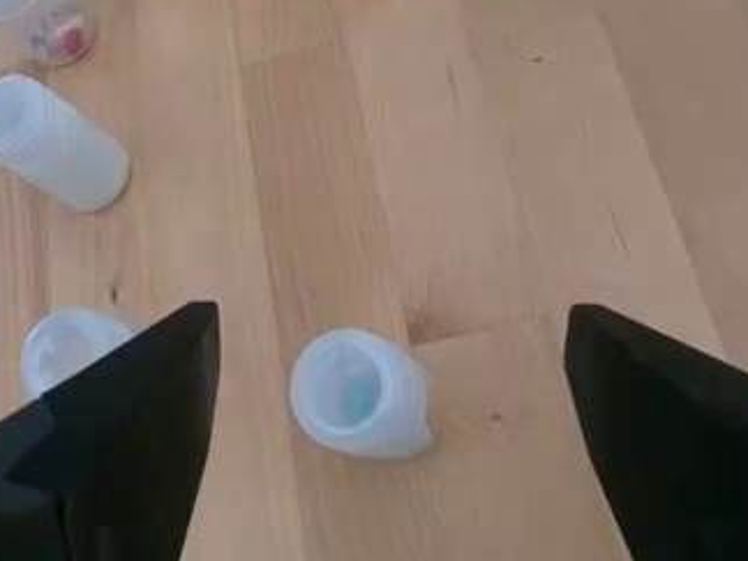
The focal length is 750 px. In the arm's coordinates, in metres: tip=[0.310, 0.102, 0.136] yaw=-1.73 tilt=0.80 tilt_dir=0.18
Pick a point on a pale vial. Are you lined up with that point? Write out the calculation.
Pale vial: pixel (363, 393)
Spot straight below the gripper: (515, 428)
Gap right in the image ~ -0.033 m
Gap up in the image ~ 0.005 m
Image right, in the arm's axes = (cos(yaw), sin(yaw)) = (cos(-1.73), sin(-1.73)) = (-0.159, -0.987)
Image up, in the arm's axes = (-sin(yaw), cos(yaw)) = (0.987, -0.159)
Move = gap right * image right + gap up * image up = -0.033 * (-0.159, -0.987) + 0.005 * (0.987, -0.159) = (0.010, 0.032) m
Goal = tip + move = (0.310, 0.102) + (0.010, 0.032) = (0.320, 0.134) m
Distance to move = sqrt(0.010**2 + 0.032**2) = 0.034 m
Lined up (within 0.02 m)? 0.034 >= 0.02, so no
